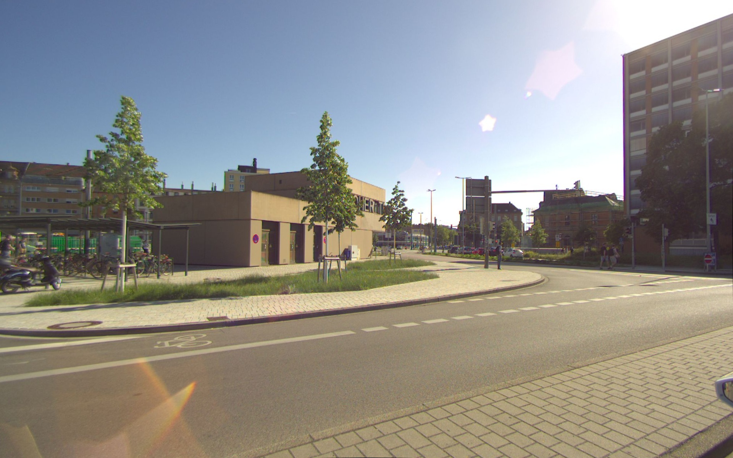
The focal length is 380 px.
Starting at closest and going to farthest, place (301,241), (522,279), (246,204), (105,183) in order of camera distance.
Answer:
(105,183) < (522,279) < (246,204) < (301,241)

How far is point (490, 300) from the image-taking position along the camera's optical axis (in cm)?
965

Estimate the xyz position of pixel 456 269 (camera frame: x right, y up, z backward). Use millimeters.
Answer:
(4836, -2006, -20881)

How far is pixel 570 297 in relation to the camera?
32.6 ft

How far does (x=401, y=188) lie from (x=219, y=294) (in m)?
18.1

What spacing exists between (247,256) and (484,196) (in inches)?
640

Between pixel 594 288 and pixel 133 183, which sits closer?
pixel 133 183

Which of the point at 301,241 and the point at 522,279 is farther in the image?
the point at 301,241

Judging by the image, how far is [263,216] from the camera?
24332mm

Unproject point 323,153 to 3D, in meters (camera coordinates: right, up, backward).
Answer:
(-1.62, 2.70, -13.47)

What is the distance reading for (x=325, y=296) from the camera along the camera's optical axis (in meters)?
10.1

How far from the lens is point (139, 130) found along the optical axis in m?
12.0

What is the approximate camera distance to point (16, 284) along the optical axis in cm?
1210

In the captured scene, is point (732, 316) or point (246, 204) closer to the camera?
point (732, 316)

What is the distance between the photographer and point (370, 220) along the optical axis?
40.0 m

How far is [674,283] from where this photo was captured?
45.4 feet

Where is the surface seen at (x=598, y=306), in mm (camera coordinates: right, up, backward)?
(5135, -1607, -8409)

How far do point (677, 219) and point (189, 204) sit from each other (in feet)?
174

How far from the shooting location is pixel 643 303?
9022 millimetres

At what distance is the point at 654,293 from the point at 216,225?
890 inches

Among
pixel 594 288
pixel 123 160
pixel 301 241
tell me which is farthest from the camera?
pixel 301 241

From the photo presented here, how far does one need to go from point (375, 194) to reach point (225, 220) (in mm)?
20130

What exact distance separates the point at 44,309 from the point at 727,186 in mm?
54101
